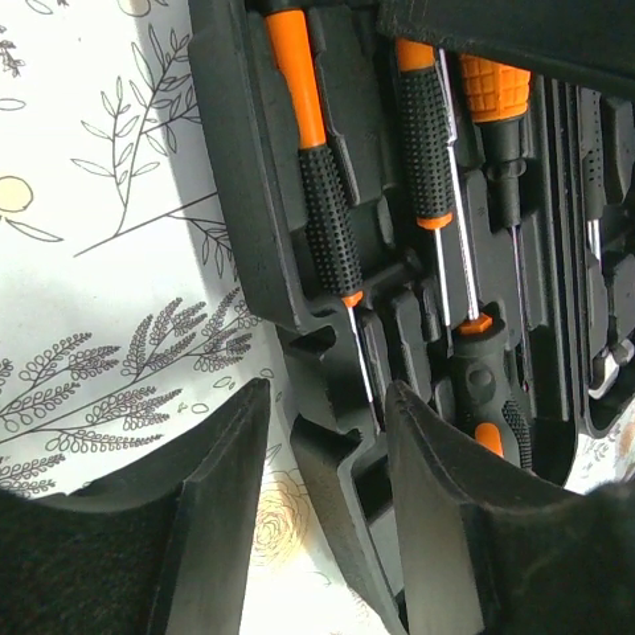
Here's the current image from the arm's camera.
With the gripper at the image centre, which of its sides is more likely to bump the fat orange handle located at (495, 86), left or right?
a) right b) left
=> a
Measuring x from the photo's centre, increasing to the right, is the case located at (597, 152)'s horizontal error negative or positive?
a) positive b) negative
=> a
